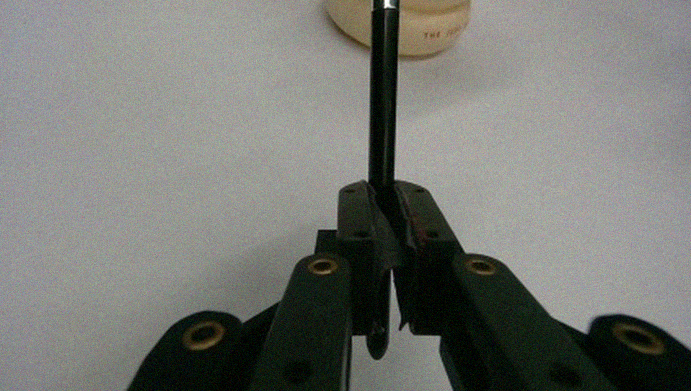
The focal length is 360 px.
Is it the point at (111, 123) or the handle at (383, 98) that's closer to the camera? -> the handle at (383, 98)
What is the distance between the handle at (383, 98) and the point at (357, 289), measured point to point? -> roughly 0.050 m
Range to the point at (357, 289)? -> roughly 0.078 m
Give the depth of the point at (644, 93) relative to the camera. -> roughly 0.268 m
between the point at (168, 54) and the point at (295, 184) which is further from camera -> the point at (168, 54)
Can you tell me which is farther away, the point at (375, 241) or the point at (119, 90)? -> the point at (119, 90)
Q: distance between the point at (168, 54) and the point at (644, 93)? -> roughly 0.336 m
